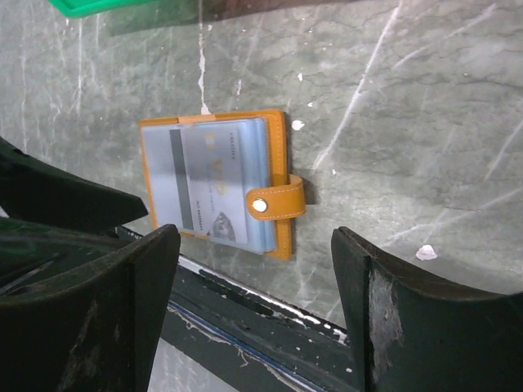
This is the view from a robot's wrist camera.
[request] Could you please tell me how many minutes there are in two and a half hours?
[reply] There are 150 minutes in two and a half hours.
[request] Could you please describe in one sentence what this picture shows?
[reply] A flat, wallet-like item with a pale, see-through front and an orange-brown border lies on a grey, streaked surface, with dark gripper parts in the foreground and the edge of a green object at the top.
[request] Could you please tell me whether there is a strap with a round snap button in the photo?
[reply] Yes, there is a strap with a round snap button.
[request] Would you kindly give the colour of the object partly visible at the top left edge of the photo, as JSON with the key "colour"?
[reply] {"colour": "green"}
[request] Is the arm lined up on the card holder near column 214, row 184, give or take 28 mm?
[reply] no
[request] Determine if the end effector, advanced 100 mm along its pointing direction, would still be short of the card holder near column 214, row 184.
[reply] no
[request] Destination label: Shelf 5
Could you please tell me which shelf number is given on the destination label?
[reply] The destination label gives shelf number 5.
